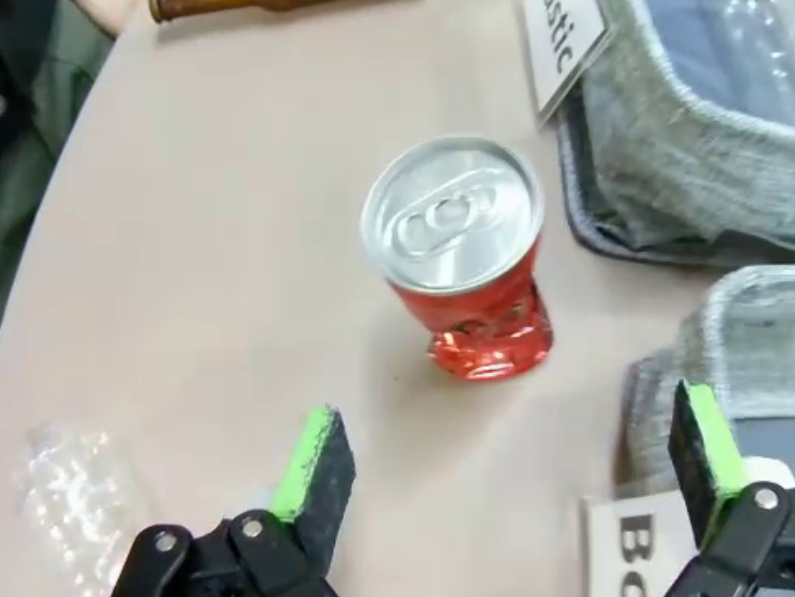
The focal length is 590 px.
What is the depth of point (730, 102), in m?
0.327
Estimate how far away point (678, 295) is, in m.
0.277
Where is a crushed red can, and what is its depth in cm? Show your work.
Position in the image: (453, 213)
Edge pixels: (376, 263), (536, 254)
Span in pixels = sqrt((536 - 376)^2 + (263 - 254)^2) = 160 px
Physical span: about 4.4 cm
Distance = focal length * physical span / span in pixels = 590 * 4.4 / 160 = 16.2 cm
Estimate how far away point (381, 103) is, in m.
0.343
